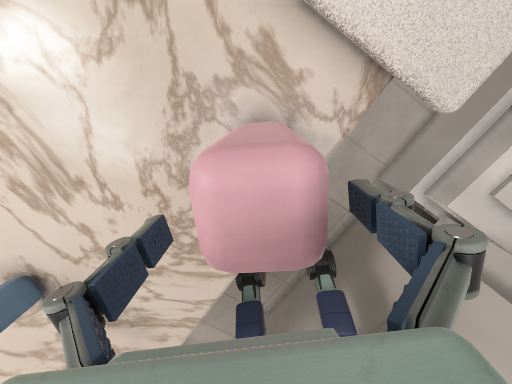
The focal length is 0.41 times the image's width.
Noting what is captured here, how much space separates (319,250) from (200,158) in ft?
0.221

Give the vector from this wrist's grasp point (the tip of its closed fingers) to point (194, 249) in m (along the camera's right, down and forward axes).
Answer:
(-0.093, 0.071, 0.168)

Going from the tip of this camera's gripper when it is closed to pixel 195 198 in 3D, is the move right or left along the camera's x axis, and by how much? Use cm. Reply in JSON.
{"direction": "left", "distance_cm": 2.6}

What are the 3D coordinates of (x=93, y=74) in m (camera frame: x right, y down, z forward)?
(-0.188, -0.136, 0.258)

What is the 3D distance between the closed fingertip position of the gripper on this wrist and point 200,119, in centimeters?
16.0

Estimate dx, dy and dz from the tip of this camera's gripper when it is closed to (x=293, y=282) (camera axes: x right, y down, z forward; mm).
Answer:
(238, 558, 1244)

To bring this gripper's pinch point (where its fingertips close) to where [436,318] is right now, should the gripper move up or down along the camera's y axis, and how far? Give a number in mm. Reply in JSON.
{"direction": "down", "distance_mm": 21}

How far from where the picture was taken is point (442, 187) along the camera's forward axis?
0.861 meters

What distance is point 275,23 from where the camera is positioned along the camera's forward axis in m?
0.236

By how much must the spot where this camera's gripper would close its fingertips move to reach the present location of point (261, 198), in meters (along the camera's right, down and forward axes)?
(0.003, -0.013, -0.080)

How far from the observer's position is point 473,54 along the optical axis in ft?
0.712

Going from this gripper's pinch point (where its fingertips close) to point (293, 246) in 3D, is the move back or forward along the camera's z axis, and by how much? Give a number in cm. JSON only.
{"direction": "back", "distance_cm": 7.2}

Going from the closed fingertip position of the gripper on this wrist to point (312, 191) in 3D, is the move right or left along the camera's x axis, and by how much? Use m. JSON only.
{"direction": "right", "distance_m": 0.023}

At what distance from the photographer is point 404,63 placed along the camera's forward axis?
22.2 cm

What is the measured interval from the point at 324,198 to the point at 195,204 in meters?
0.056

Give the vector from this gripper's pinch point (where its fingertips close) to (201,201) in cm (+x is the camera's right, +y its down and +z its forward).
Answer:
(-2.2, -1.2, -7.6)

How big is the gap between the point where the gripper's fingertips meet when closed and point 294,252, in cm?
7.4

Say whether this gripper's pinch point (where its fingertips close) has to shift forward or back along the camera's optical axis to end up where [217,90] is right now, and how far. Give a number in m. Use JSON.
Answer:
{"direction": "forward", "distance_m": 0.090}

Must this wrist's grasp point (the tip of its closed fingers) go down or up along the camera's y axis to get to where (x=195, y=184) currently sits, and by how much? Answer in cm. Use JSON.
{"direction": "up", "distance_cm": 1.9}

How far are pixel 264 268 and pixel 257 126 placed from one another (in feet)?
0.420
